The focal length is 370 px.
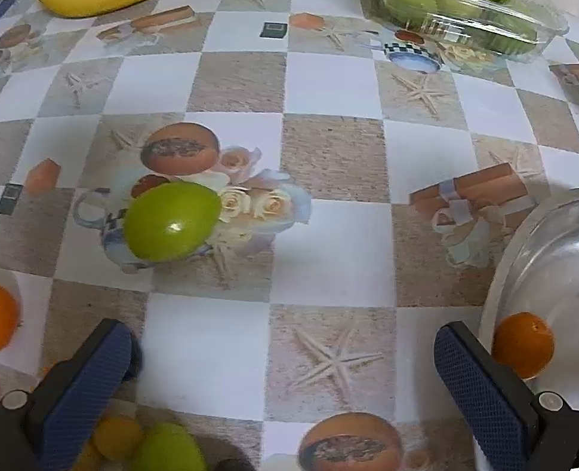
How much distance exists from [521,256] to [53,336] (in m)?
0.265

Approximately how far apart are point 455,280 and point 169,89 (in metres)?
0.225

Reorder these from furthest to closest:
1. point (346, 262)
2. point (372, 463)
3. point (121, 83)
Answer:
point (121, 83) → point (346, 262) → point (372, 463)

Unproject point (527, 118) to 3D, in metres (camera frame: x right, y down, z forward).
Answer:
(0.193, -0.091, 0.240)

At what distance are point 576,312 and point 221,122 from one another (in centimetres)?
26.7

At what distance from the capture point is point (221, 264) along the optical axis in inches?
7.60

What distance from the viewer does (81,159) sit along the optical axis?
0.215m

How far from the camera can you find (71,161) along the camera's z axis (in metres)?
0.215

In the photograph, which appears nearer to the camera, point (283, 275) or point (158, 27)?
point (283, 275)

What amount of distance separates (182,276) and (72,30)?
28.4 centimetres

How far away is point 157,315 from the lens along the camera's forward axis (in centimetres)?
18.1

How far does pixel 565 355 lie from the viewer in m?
0.171

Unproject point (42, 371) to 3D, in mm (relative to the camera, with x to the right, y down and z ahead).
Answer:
(-140, 80, 164)

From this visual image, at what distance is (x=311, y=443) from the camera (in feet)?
0.522

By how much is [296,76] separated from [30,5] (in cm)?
37.3

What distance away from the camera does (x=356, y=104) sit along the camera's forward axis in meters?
0.232

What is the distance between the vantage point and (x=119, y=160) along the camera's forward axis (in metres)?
0.216

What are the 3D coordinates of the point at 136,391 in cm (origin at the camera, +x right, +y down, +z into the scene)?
(-7.8, 8.2, 16.6)

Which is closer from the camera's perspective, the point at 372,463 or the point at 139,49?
the point at 372,463

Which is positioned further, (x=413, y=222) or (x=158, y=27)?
(x=158, y=27)

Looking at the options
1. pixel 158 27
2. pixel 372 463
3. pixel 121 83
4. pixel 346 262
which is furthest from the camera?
pixel 158 27

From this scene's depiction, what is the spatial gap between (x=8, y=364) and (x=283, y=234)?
7.39 inches

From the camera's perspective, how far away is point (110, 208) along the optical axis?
8.00 inches
